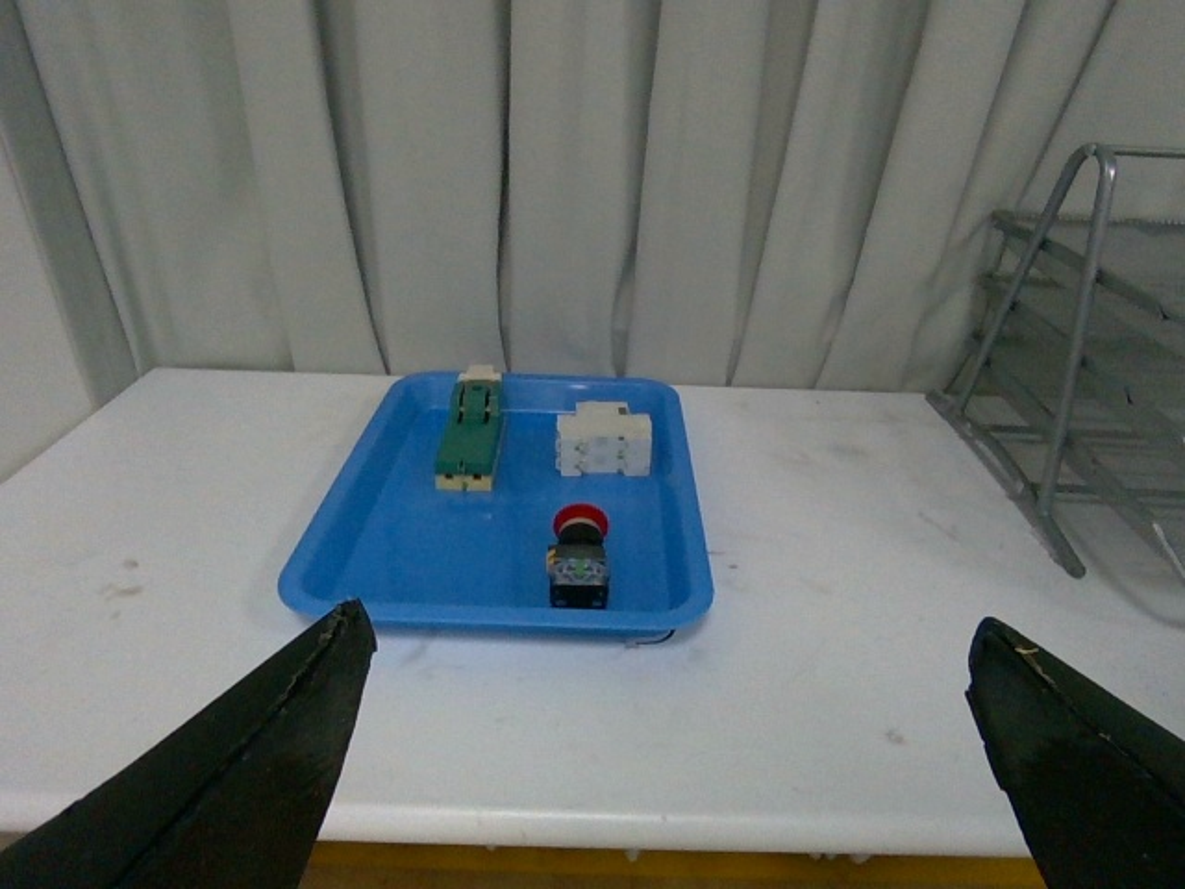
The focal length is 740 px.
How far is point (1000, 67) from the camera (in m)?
0.564
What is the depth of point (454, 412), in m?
0.622
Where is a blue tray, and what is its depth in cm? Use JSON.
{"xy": [430, 556], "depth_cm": 51.0}
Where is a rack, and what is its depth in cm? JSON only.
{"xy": [1067, 397], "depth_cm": 51.8}
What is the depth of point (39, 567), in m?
0.493
